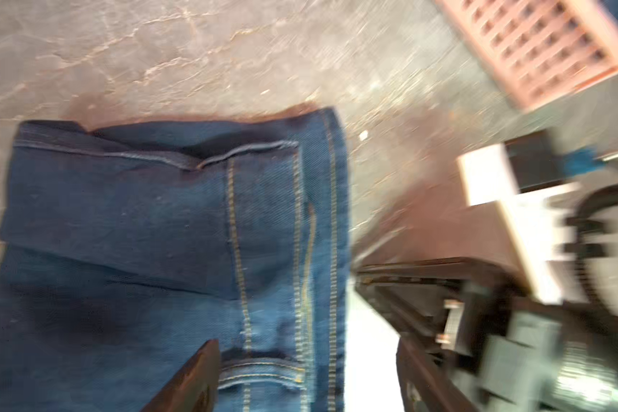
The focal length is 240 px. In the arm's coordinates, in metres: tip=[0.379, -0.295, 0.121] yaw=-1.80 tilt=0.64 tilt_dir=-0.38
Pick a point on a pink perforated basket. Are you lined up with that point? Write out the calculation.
Pink perforated basket: at (550, 47)
Spot straight below the gripper: (290, 301)
Error right in the image: about 0.213 m
Error up in the image: about 0.195 m
Image right, in the arm's axes = (cos(yaw), sin(yaw)) = (cos(-1.80), sin(-1.80)) = (-0.227, -0.974)
Image up, in the arm's axes = (-sin(yaw), cos(yaw)) = (0.974, -0.227)
Move = error right * image right + error up * image up = 0.213 * (-0.227, -0.974) + 0.195 * (0.974, -0.227) = (0.142, -0.252) m
Goal = tip + move = (0.379, -0.295) + (0.142, -0.252) = (0.521, -0.547) m
Length of the move = sqrt(0.142^2 + (-0.252)^2) = 0.289 m
Lined up (within 0.02 m)? 0.289 >= 0.02, so no
